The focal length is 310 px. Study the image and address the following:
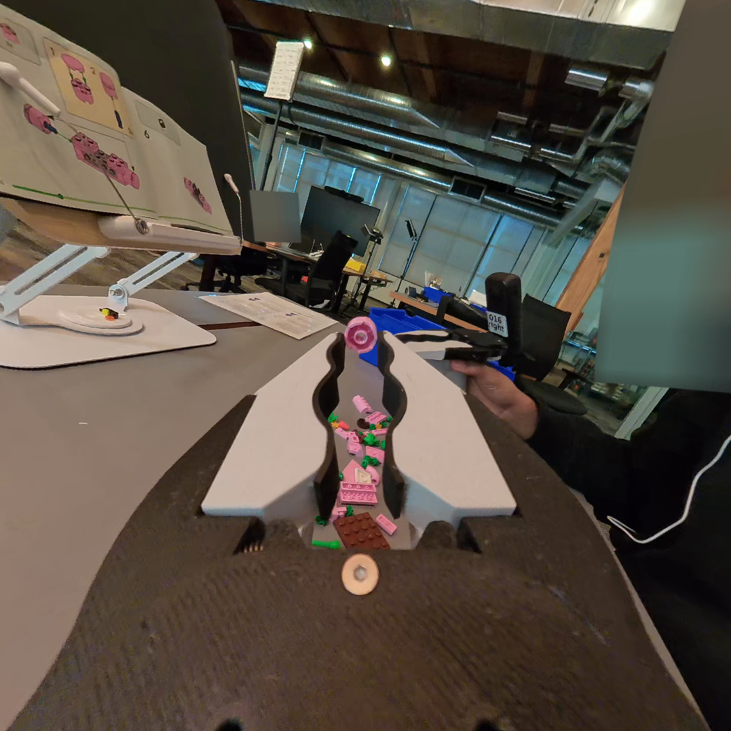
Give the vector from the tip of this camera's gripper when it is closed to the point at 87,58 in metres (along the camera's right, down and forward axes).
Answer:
(-0.192, -0.197, 0.059)

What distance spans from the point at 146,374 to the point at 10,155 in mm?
189

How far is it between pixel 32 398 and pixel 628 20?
3.102m

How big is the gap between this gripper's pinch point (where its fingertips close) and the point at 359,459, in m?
0.191

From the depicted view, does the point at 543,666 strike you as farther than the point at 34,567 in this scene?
No

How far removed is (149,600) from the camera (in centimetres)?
5.0

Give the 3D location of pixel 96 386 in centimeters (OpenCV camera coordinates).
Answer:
(-23.3, 1.8, 26.6)

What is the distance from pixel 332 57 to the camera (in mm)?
4143

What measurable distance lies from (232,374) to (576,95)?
4.631m

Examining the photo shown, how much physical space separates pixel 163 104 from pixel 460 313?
5.502 ft

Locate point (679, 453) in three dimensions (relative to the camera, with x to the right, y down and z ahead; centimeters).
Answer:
(35.4, 9.9, 34.6)

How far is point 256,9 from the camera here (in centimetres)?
376.8

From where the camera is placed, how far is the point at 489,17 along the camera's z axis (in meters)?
2.061

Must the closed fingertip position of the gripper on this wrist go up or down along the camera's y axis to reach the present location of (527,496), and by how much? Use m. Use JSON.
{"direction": "down", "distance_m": 0.043}

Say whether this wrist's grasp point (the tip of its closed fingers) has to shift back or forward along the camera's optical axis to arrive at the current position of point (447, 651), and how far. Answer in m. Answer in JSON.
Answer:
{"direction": "back", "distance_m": 0.110}

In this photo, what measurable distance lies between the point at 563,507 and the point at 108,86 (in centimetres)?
36.7

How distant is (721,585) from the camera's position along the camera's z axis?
240 mm

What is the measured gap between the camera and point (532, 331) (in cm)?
223.0

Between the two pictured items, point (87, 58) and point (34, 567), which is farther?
point (87, 58)

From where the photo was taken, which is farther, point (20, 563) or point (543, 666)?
point (20, 563)

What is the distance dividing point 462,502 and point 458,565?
0.015m

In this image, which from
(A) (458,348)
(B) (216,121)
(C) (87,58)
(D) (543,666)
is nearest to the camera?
(D) (543,666)

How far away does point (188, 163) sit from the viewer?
0.324 m

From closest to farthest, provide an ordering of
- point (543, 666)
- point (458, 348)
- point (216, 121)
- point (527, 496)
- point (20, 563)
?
point (543, 666)
point (527, 496)
point (20, 563)
point (458, 348)
point (216, 121)

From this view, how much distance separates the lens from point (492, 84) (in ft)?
11.520

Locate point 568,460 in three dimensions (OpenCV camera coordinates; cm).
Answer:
(27.7, 13.0, 41.9)

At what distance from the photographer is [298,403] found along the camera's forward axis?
0.299 feet
